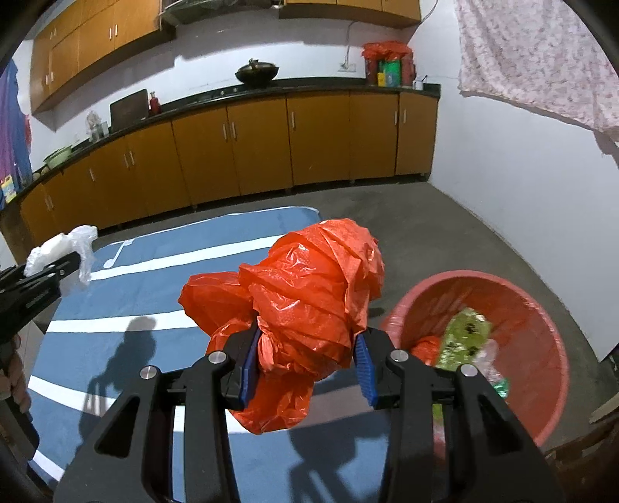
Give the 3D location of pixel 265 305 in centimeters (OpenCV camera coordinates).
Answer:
(-1.7, 2.1, 9.2)

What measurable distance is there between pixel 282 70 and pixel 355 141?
88.9 centimetres

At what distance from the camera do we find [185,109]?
3.720 feet

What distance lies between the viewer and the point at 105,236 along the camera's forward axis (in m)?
1.444

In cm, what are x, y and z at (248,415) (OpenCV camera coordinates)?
(-2.9, 7.7, 9.0)

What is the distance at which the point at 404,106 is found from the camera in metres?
1.365

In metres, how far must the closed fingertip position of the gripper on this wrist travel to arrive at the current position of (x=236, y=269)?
0.225

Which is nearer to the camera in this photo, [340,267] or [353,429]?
[340,267]

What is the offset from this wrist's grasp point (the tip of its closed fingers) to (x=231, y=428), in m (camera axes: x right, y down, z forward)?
(-0.069, 0.117, 0.028)

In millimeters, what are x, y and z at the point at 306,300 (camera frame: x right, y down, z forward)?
(-1, 19, 90)

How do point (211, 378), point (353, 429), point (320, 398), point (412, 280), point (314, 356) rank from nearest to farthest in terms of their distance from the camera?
point (211, 378) < point (314, 356) < point (353, 429) < point (320, 398) < point (412, 280)

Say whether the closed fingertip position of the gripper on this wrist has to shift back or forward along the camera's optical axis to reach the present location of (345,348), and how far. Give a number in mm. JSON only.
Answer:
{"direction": "back", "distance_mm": 41}

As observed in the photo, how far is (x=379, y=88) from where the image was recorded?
127.8 centimetres

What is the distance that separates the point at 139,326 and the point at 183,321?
2.83 inches

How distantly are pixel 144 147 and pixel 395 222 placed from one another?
5.479ft

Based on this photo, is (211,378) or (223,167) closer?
(211,378)

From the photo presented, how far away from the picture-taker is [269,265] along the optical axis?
0.104 m

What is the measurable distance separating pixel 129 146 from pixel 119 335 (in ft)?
5.093

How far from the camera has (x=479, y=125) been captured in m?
1.072

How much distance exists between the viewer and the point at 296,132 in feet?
4.564

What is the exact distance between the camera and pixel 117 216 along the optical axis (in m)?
1.397

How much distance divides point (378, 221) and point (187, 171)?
127.0 cm

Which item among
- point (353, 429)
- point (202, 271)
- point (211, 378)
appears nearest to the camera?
point (211, 378)

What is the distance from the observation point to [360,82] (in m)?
1.664

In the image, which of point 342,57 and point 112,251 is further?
point 342,57

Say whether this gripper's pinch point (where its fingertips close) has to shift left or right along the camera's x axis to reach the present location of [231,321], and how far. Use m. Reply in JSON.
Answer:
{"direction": "left", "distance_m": 0.039}

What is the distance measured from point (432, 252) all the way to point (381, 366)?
1181mm
